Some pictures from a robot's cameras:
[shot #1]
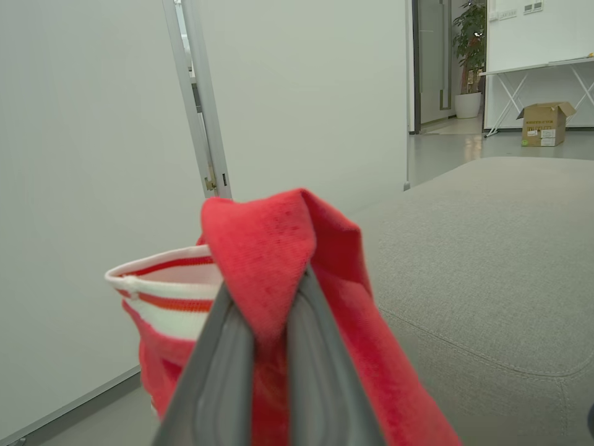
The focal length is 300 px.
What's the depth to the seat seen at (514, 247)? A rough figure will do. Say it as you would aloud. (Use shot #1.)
Fifty-six centimetres.

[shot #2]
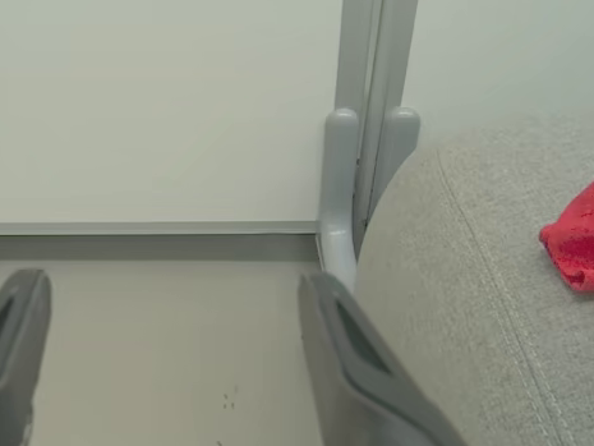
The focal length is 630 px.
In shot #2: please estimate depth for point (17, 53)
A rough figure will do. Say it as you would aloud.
Seventy-three centimetres.

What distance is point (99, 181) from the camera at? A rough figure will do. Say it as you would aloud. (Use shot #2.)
Eighty-two centimetres.

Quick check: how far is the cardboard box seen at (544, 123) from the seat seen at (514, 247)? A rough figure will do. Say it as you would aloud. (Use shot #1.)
Three hundred eight centimetres.

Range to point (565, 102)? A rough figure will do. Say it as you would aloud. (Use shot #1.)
Two hundred ninety-one centimetres.

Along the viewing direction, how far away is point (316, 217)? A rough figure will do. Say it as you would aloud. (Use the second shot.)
Eighty-eight centimetres.

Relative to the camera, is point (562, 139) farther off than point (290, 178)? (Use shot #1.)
Yes.

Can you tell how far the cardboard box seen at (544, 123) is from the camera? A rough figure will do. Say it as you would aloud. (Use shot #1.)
Two hundred eighty-six centimetres.

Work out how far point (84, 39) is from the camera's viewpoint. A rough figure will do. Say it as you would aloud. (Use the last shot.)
Seventy-three centimetres.

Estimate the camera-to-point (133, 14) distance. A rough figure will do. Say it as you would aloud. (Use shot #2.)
Seventy-two centimetres.

